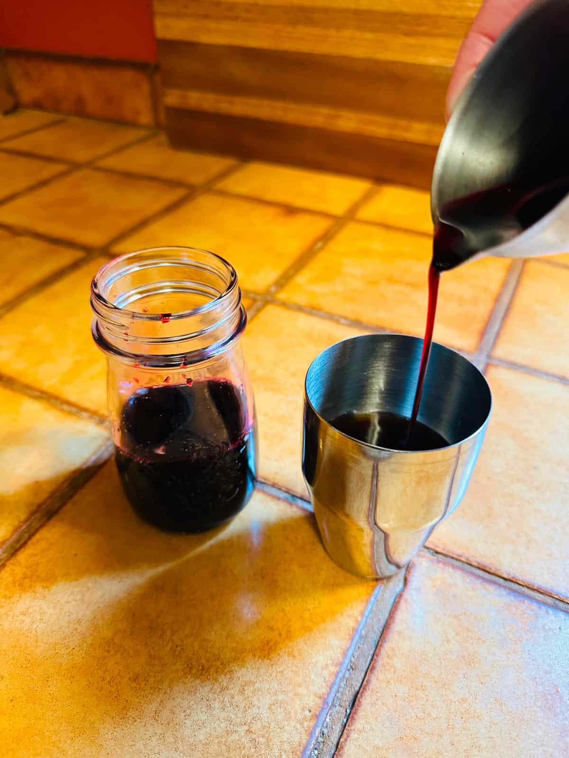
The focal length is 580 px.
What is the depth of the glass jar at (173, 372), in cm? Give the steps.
Edges: (155, 248), (205, 531)
Physical size ≈ 18.4 cm
Size in the image = sqrt((205 - 155)^2 + (531 - 248)^2) = 287 px
Distance = focal length * physical size / size in the image = 580 * 18.4 / 287 = 37.2 cm
